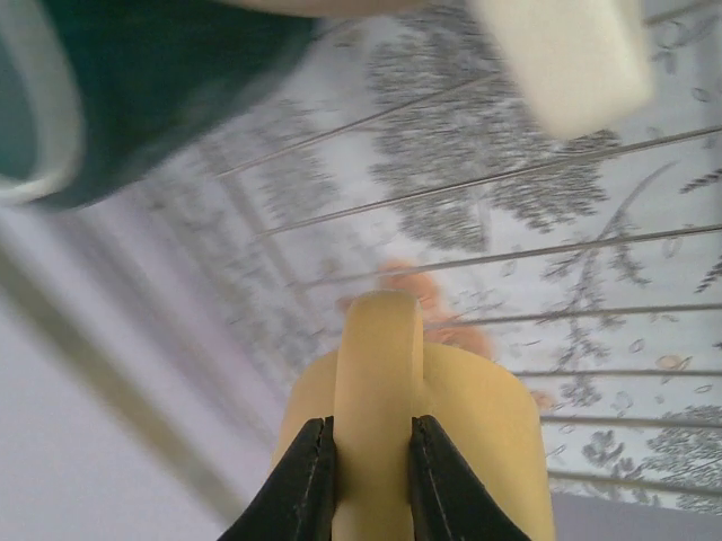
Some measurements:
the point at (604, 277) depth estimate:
7.5 in
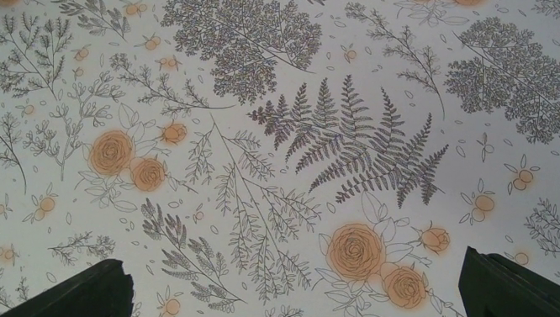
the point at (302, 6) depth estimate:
12.6 in
